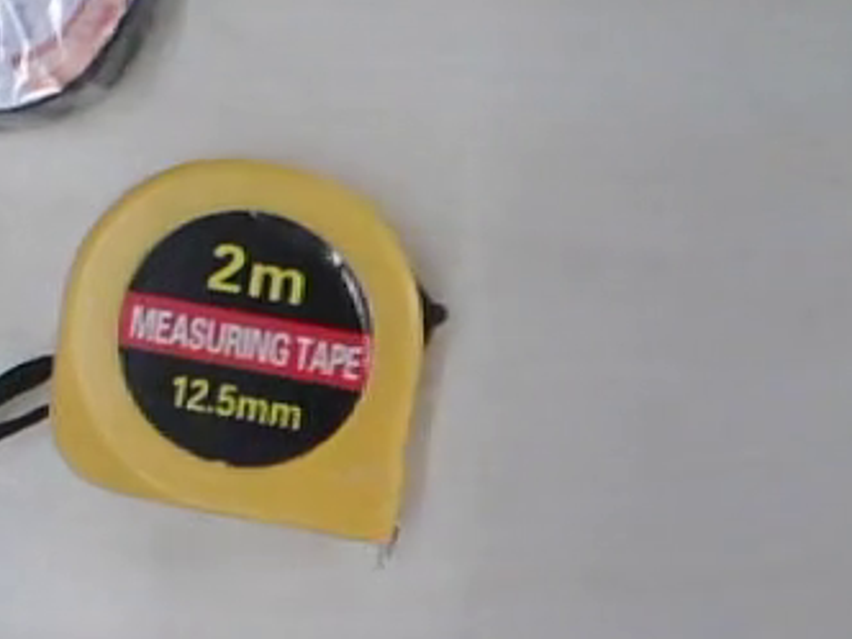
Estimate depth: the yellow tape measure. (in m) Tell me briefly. The yellow tape measure has a depth from the camera of 0.197 metres.
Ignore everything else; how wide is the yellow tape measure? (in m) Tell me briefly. In reality, the yellow tape measure is 0.056 metres wide.
